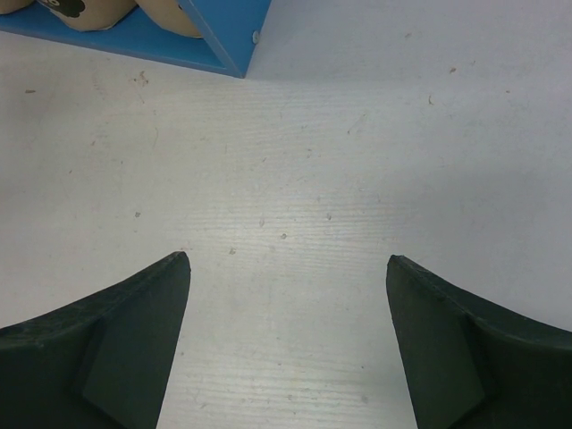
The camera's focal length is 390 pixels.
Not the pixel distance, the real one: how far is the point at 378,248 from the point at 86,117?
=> Just about 29.3 centimeters.
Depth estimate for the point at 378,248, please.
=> Approximately 28.2 centimeters.
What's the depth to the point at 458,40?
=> Maybe 29.3 centimeters.
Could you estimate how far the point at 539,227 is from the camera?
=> Estimated at 25.8 centimeters.
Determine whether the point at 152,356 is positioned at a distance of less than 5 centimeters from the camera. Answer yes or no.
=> No.
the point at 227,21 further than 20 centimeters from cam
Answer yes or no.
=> Yes.
